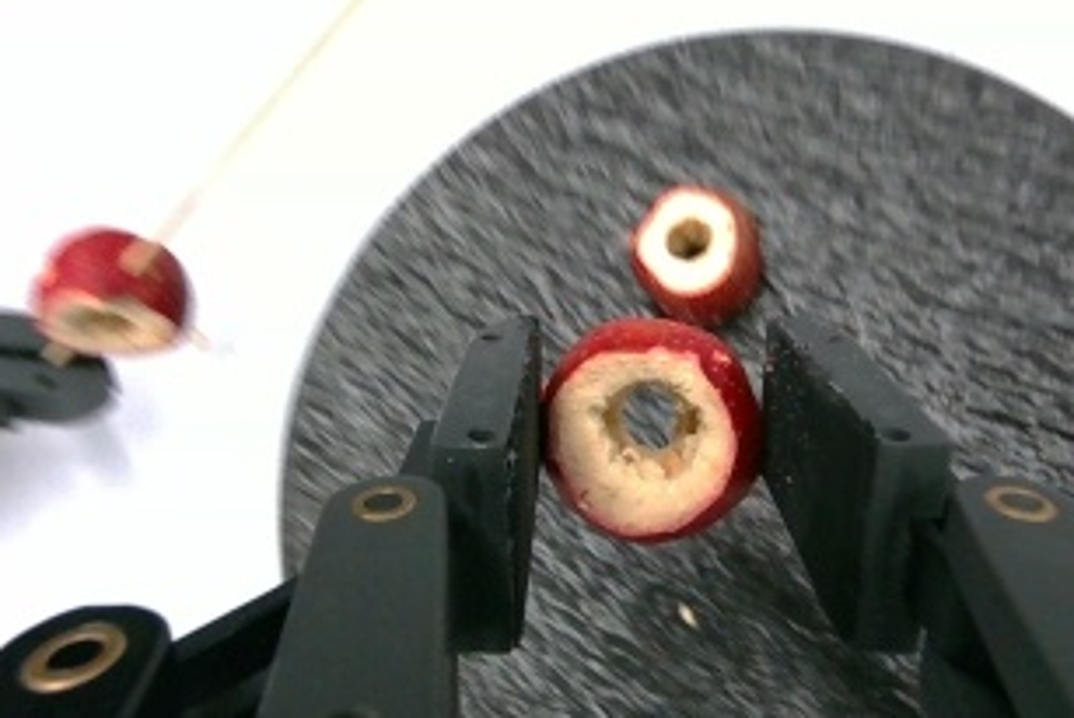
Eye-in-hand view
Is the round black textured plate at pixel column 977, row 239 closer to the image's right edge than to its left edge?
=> yes
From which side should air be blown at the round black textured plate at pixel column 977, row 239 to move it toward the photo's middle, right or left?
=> right
